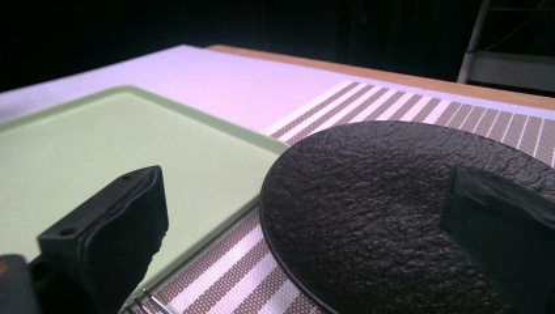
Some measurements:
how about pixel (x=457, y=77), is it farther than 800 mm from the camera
Yes.

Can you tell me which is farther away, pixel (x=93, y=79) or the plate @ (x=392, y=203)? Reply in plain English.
pixel (x=93, y=79)

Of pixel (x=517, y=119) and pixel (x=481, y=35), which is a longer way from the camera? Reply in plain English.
That's pixel (x=481, y=35).

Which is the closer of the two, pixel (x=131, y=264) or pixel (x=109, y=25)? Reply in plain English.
Pixel (x=131, y=264) is closest.

